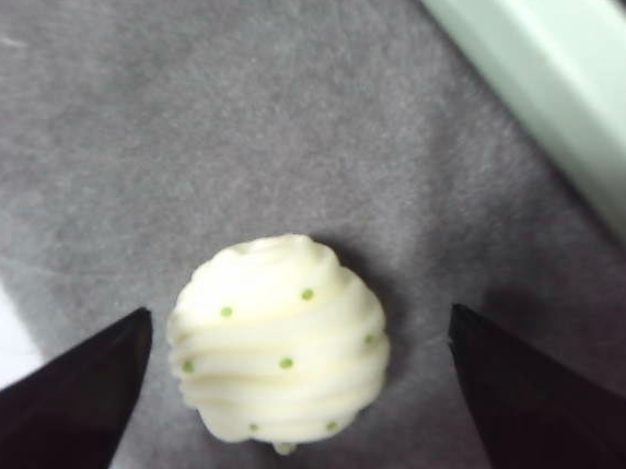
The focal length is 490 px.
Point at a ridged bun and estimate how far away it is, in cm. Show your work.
Position in the image: (279, 354)
Endpoints: (198, 268), (351, 421)
Size in pixels = √((351 − 198)² + (421 − 268)²) = 216 px
True size ≈ 5.3 cm
Depth = focal length × true size ÷ size in pixels = 490 × 5.3 ÷ 216 = 12.0 cm
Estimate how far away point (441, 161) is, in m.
0.149
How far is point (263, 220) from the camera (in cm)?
14.9
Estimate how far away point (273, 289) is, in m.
0.117
